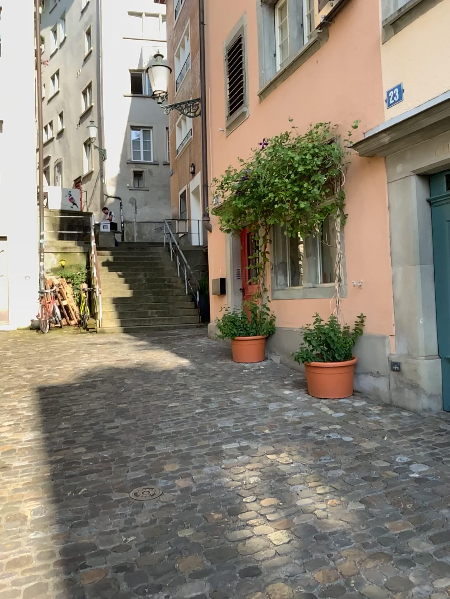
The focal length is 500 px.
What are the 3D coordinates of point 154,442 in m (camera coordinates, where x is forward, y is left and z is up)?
(3.74, 0.53, -1.08)

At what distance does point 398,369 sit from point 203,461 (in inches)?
81.6

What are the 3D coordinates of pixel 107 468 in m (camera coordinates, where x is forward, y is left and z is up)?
(3.28, 0.77, -1.11)

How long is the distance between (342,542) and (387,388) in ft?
8.02

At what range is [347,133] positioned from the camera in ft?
15.9

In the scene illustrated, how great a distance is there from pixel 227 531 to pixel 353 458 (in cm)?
119

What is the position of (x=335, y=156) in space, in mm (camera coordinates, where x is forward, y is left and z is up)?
(4871, -1059, 1370)

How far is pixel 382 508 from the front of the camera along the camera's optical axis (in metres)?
2.62

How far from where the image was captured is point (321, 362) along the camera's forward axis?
15.5 feet

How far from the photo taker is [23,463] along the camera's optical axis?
3434mm

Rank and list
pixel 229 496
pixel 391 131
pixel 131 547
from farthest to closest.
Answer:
pixel 391 131, pixel 229 496, pixel 131 547

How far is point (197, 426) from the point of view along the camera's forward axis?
4109mm

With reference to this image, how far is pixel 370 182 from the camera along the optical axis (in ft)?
15.4

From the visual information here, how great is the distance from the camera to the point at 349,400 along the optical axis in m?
4.73

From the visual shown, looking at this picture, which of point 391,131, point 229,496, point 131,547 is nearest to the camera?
point 131,547

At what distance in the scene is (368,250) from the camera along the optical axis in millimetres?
4785

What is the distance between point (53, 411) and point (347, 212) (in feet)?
11.1

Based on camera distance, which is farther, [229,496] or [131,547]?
[229,496]

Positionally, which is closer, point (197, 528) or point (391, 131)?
point (197, 528)

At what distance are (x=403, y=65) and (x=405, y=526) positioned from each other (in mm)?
3610

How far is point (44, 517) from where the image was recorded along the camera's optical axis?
2.66 meters

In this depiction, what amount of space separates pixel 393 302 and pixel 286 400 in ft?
4.47
